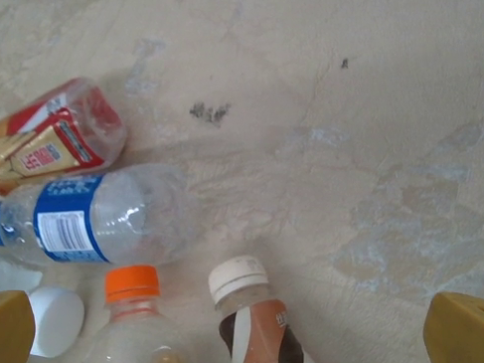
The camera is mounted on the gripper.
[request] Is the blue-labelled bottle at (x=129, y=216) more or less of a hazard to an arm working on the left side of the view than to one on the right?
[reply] More.
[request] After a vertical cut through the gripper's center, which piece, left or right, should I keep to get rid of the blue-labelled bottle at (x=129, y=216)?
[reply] Right.
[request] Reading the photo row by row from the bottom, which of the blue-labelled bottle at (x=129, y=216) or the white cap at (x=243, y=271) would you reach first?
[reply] The white cap.
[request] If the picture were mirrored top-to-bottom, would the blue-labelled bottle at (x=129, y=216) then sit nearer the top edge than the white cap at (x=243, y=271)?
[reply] No.
